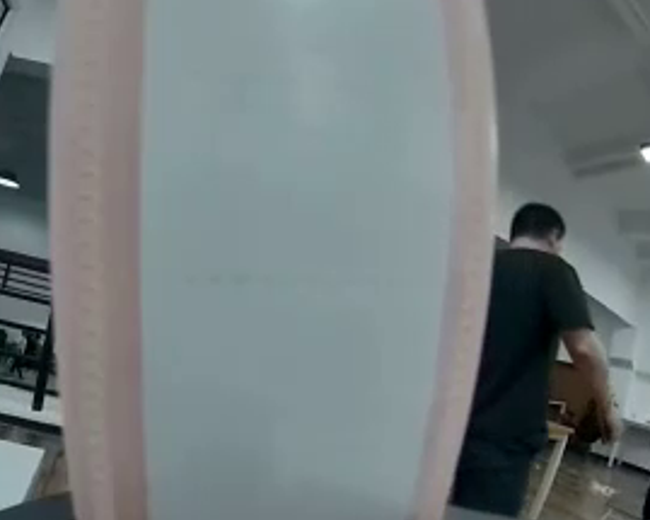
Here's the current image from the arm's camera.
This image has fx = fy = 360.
How much is the distance from the spot at pixel <51, 6> to the spot at pixel <1, 303>, in centimeters? Answer in JSON.
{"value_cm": 205}

How much is the distance from the spot at pixel <25, 349> to the spot at pixel <10, 1>, in centimeters? Answer in JSON.
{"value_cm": 227}

How much is the distance from the spot at pixel <165, 286> to the spot at pixel <525, 110>, in centimeters? Answer in JSON.
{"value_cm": 389}

Tell me which of the spot at pixel <51, 6> and the spot at pixel <525, 110> is more distant from the lens. Answer in JSON.
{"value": "spot at pixel <525, 110>"}

How far does the spot at pixel <165, 286> lie from the point of view of this shot, in centimeters? Answer in JSON.
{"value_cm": 4}

Let me know the depth of the spot at pixel <10, 1>. I need it in centimeters. Answer in JSON.
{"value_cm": 135}

Say the depth of the spot at pixel <25, 349>. I need it in centimeters. Answer in JSON.
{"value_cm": 190}

